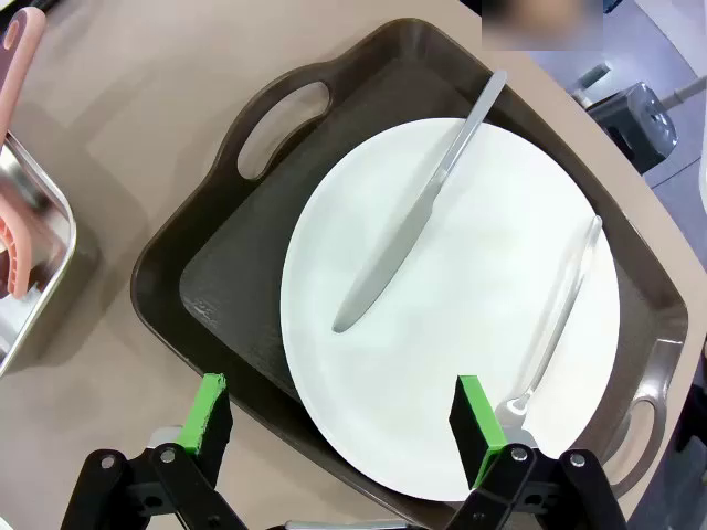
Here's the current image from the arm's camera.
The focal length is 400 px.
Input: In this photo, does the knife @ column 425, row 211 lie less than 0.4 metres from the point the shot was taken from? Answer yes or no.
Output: yes
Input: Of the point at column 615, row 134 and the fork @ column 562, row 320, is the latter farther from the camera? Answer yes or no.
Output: no
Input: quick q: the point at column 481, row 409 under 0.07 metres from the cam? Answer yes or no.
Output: no
